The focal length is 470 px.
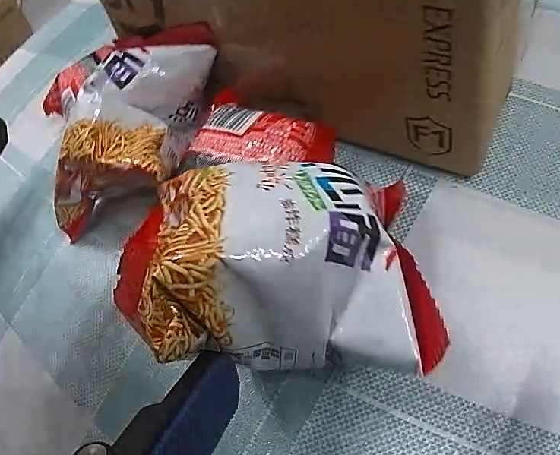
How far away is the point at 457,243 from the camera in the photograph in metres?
0.16

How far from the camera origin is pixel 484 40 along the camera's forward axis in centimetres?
11.5

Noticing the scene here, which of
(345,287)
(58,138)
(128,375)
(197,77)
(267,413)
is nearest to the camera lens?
(345,287)

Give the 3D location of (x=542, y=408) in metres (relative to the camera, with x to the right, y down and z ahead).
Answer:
(0.076, 0.057, 0.118)

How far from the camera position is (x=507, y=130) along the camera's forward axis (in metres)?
0.18

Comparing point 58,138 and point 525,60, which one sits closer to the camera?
point 525,60

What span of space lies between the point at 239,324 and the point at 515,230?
4.13 inches

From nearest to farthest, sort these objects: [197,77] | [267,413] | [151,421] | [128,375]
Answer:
[151,421] < [267,413] < [128,375] < [197,77]

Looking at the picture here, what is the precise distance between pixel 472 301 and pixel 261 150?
0.09 m

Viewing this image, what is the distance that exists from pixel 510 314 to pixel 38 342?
0.654 ft

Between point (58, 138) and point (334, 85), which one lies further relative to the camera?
point (58, 138)

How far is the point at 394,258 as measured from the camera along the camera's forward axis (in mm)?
115

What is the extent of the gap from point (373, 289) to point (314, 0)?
0.09m

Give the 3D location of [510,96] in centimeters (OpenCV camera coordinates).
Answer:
(10.2, -6.1, 18.7)

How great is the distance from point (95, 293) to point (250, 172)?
11.1 centimetres

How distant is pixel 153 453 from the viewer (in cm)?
7.7

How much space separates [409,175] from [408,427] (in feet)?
0.32

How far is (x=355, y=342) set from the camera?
11.3 cm

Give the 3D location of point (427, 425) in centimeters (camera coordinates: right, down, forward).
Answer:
(4.2, 6.1, 12.8)

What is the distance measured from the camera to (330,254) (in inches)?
4.33

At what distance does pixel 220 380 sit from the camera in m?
0.11

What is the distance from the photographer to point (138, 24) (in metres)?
0.21

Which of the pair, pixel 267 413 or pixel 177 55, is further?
pixel 177 55
